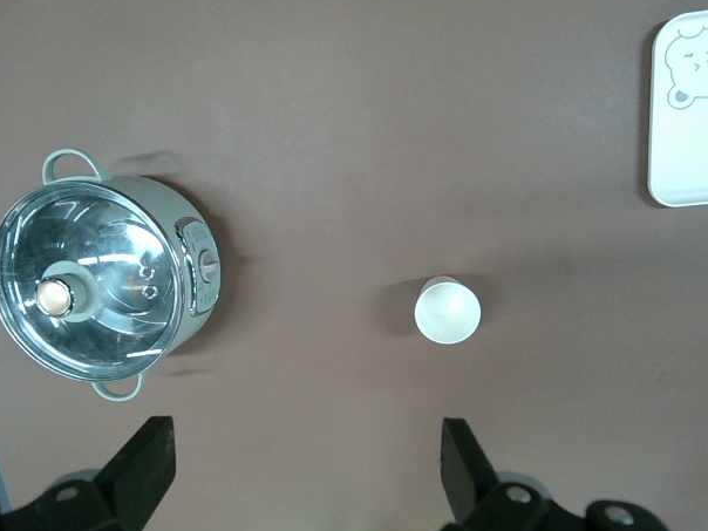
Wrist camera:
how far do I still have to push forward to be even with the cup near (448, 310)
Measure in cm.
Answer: Something like 38.0 centimeters.
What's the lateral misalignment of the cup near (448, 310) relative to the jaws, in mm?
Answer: Probably 143 millimeters to the right.
